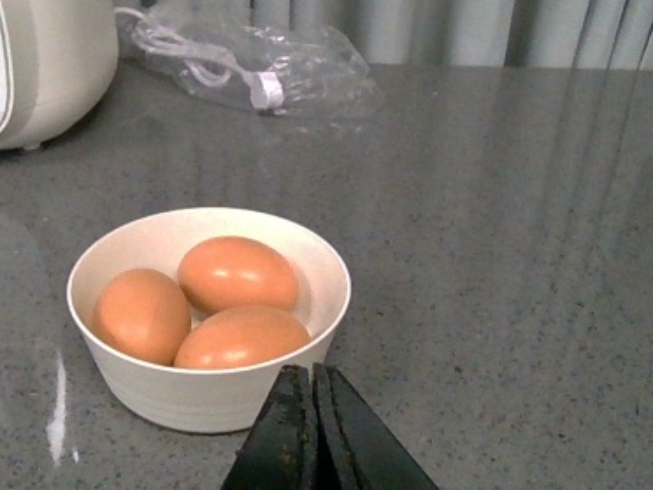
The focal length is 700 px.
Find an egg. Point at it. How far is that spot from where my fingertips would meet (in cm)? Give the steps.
Where the fingertips would meet: pixel (290, 385), depth: about 10.0 cm
Egg: pixel (251, 334), depth: about 27.2 cm
Forward = object depth - fingertip depth = 27.2 - 10.0 = 17.2 cm
Right of the fingertips: about -0.1 cm
Down from the fingertips: about 1.9 cm
Distance = sqrt(forward^2 + right^2 + down^2) = sqrt(17.2^2 + (-0.1)^2 + 1.9^2) = 17.3 cm
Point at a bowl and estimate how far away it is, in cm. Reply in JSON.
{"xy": [181, 399], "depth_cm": 26.3}
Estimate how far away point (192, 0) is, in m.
0.665
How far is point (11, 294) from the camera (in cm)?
37.0
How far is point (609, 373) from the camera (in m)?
0.317
